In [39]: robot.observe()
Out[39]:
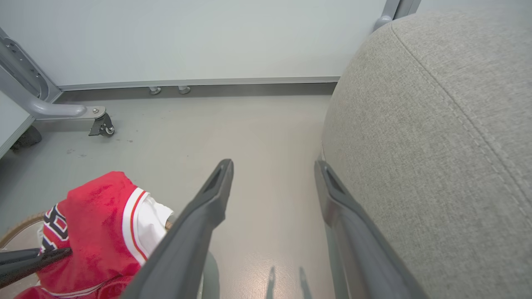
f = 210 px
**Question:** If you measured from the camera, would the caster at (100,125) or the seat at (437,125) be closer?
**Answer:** seat

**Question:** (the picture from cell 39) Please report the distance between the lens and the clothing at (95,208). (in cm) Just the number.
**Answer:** 25

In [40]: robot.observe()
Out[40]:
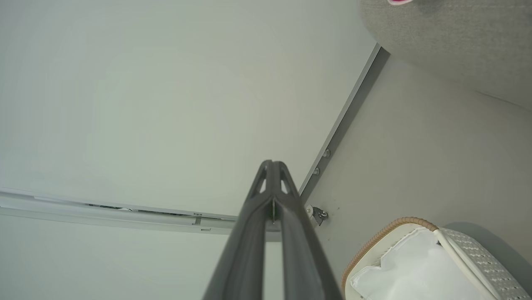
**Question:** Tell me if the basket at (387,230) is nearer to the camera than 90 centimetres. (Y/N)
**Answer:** Y

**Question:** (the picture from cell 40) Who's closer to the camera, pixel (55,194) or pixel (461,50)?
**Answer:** pixel (461,50)

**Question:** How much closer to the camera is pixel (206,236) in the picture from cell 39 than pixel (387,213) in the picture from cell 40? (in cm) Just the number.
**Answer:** 48

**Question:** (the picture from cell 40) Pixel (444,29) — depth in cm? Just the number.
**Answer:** 19

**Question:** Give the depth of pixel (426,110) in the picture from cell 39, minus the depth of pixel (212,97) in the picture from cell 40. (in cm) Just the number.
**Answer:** -49

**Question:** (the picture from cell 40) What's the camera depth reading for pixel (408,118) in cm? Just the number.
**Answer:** 55

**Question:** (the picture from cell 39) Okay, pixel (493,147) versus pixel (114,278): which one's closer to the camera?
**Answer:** pixel (493,147)

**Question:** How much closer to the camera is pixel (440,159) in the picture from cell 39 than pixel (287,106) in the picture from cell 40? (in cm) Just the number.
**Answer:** 55

